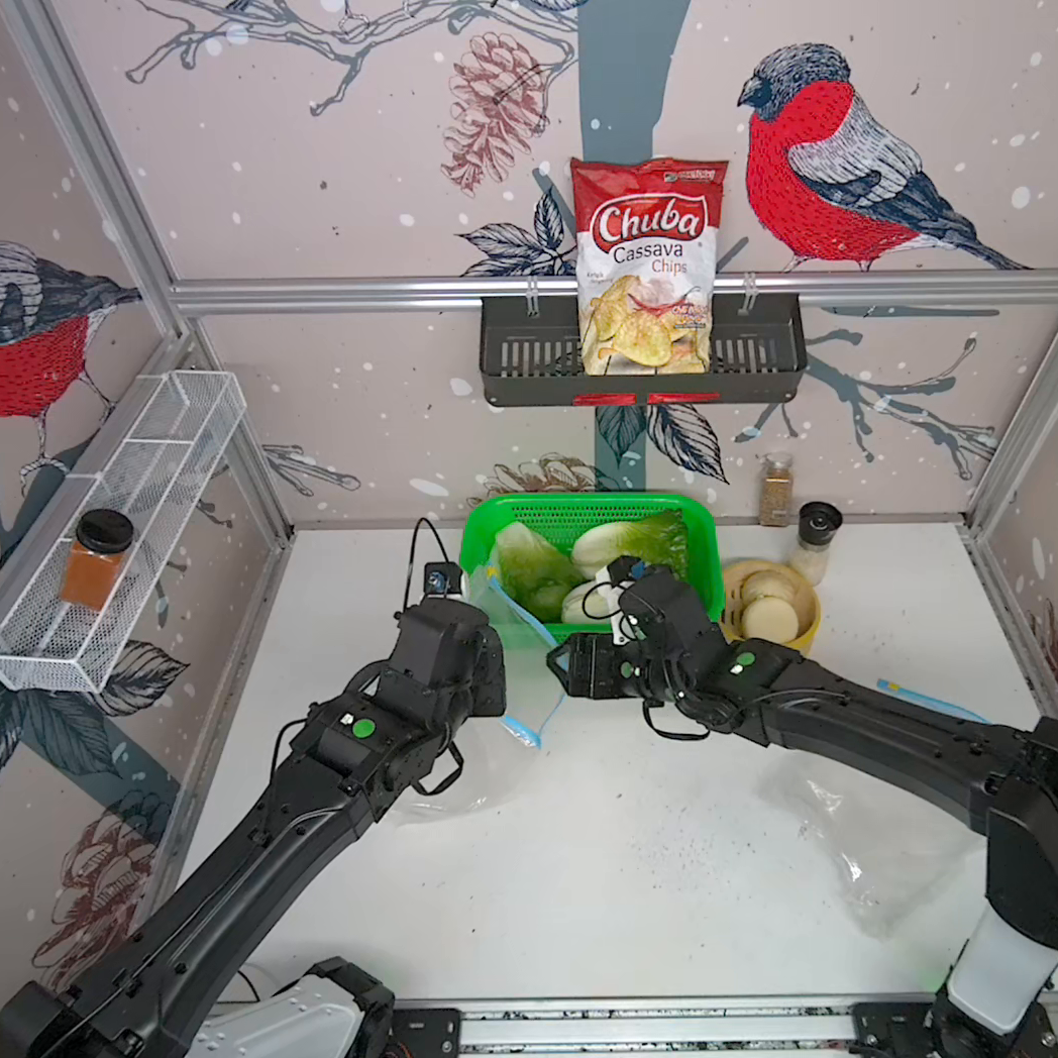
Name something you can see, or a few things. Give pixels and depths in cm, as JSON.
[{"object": "glass spice shaker", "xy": [776, 473], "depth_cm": 120.4}, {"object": "red cassava chips bag", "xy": [646, 226], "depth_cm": 86.4}, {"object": "orange spice jar black lid", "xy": [103, 536], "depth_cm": 67.3}, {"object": "black top pepper grinder", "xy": [819, 521], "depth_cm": 108.1}]
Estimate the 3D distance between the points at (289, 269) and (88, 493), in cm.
38.0
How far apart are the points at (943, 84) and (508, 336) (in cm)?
56.7
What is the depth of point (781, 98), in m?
0.821
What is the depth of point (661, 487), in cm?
122.1
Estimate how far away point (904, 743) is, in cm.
51.8
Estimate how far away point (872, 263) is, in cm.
96.9
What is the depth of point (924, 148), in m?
0.859
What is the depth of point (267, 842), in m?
0.461
